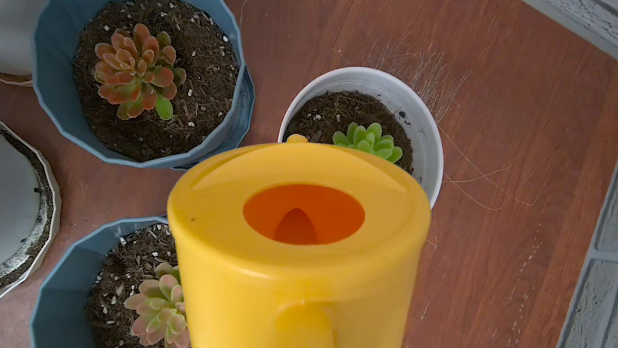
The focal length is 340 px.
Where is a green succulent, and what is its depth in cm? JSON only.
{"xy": [361, 139], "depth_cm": 26.8}
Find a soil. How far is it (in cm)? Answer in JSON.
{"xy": [146, 137], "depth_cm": 26.1}
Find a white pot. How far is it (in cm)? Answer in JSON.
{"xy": [368, 81], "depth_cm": 26.8}
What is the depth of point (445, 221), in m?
0.394
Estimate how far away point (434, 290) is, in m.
0.389
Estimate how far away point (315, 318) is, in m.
0.079
